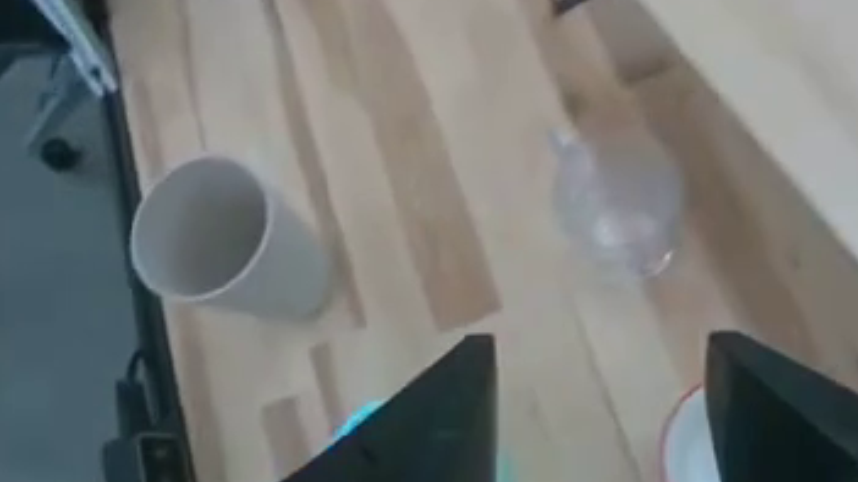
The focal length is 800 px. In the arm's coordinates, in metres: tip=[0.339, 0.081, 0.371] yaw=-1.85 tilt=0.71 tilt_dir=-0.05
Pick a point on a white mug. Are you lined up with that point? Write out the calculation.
White mug: pixel (226, 253)
Spot straight below the gripper: (662, 457)
Gap right in the image ≈ -0.273 m
Gap up in the image ≈ 0.129 m
Image right, in the arm's axes = (cos(yaw), sin(yaw)) = (cos(-1.85), sin(-1.85)) = (-0.276, -0.961)
Image up, in the arm's axes = (-sin(yaw), cos(yaw)) = (0.961, -0.276)
Move = gap right × image right + gap up × image up = -0.273 × (-0.276, -0.961) + 0.129 × (0.961, -0.276) = (0.199, 0.227) m
Target = tip + move = (0.339, 0.081) + (0.199, 0.227) = (0.538, 0.308) m
Length of the move = √(0.199² + 0.227²) = 0.302 m
Lined up (within 0.02 m)? 0.302 ≥ 0.02, so no
